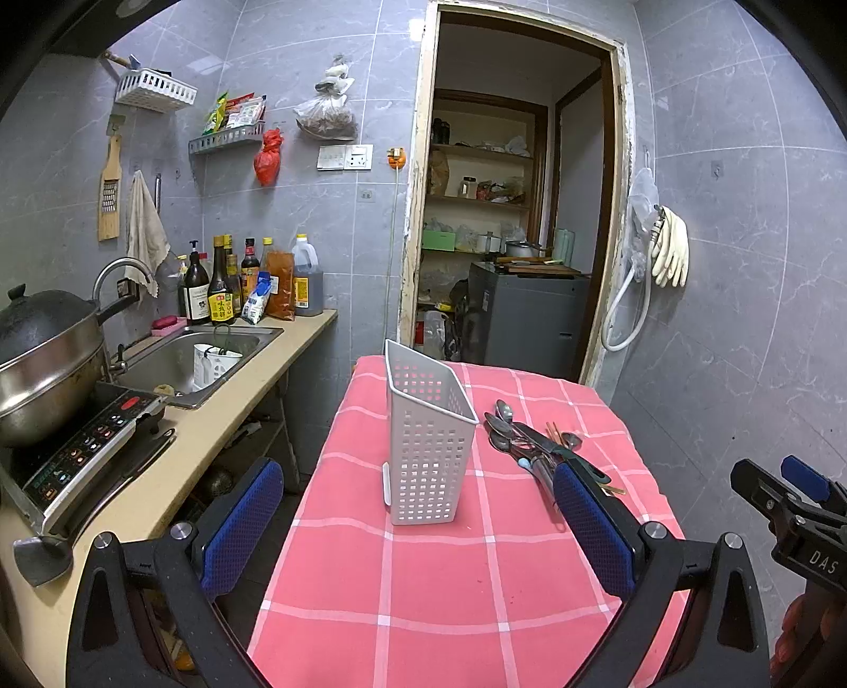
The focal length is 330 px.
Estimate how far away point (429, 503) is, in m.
0.30
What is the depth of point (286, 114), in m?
0.76
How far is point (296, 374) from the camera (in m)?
1.13
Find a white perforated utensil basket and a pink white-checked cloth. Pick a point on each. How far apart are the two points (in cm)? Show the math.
White perforated utensil basket: pixel (433, 419), depth ≈ 26.2 cm
Pink white-checked cloth: pixel (492, 598), depth ≈ 23.9 cm
Difference across the image ≈ 17.9 cm
Depth difference = 26.2 - 23.9 = 2.3 cm
Total distance = sqrt(difference across the image^2 + depth difference^2) = sqrt(17.9^2 + 2.3^2) = 18.0 cm
